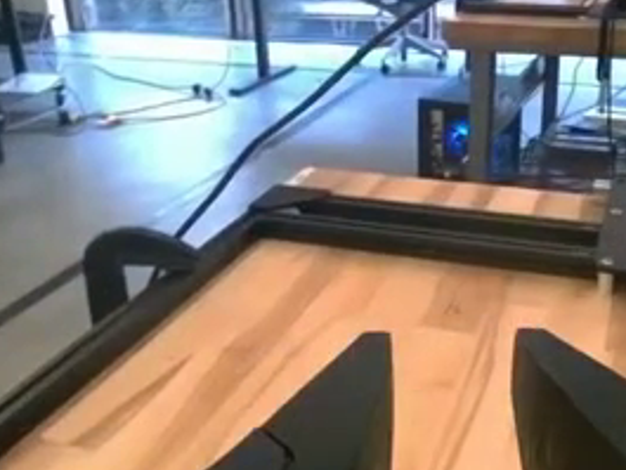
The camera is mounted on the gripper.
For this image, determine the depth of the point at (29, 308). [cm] 241 cm
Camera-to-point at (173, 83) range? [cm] 464 cm
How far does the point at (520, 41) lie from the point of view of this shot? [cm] 171 cm
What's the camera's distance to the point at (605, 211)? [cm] 65 cm
